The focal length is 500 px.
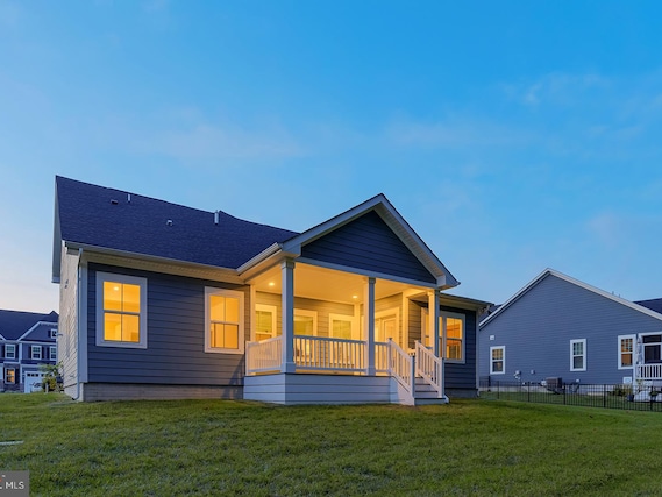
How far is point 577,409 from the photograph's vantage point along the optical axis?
44.4 ft

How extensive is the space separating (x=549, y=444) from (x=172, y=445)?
548 centimetres

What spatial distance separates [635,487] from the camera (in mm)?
5693

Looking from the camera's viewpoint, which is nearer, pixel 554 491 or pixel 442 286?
pixel 554 491

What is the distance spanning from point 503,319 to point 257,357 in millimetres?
19270

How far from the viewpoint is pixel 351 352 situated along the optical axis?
38.7 ft

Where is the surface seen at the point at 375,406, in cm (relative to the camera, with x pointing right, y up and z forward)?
(93, -335, 1067)

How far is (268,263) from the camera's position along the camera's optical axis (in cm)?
1130

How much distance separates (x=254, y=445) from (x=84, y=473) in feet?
6.99

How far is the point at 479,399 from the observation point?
1457 centimetres

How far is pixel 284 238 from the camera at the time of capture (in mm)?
16208

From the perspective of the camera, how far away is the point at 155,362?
36.1 feet

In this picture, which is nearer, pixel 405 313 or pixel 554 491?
pixel 554 491

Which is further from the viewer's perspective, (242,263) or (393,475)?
(242,263)

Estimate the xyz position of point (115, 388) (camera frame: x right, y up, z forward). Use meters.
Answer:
(-4.52, -2.93, 10.48)

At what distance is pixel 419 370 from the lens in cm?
1270

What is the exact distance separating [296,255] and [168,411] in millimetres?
3952

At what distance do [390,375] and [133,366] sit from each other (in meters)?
5.80

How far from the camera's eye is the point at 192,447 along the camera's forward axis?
20.4 ft

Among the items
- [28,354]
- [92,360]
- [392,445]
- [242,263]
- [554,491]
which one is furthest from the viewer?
[28,354]

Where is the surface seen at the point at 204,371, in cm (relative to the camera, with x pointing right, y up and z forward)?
(-295, -287, 1163)

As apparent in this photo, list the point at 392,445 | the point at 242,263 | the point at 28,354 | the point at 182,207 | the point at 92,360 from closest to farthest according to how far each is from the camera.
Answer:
1. the point at 392,445
2. the point at 92,360
3. the point at 242,263
4. the point at 182,207
5. the point at 28,354

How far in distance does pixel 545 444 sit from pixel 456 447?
1.55 meters
